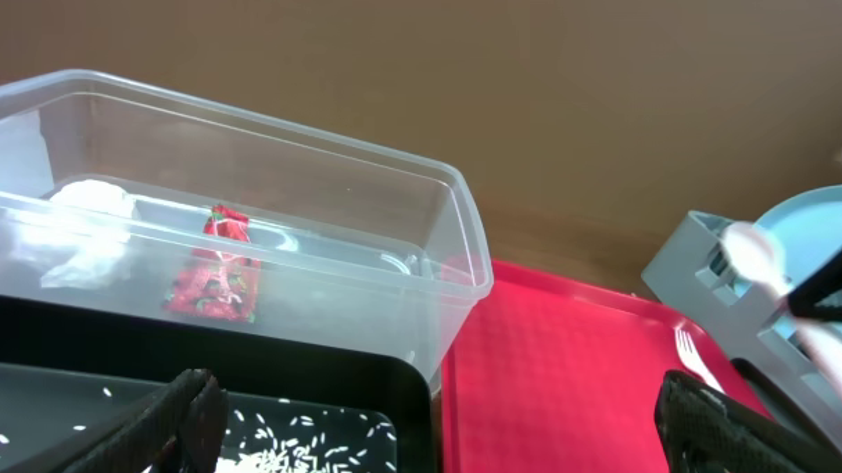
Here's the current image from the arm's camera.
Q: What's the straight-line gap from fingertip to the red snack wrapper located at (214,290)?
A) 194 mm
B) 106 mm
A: A
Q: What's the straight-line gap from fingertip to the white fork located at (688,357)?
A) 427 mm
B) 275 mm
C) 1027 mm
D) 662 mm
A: A
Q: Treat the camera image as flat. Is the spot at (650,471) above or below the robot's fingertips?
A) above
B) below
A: B
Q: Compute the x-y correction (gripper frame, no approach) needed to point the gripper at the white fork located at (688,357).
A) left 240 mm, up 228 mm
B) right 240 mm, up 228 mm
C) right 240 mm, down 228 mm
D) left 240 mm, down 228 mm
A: C
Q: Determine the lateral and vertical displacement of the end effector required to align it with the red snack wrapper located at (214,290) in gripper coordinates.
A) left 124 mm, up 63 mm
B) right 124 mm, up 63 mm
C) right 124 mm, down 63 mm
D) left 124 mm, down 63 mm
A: D
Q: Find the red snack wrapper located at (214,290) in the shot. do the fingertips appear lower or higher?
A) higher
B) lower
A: B
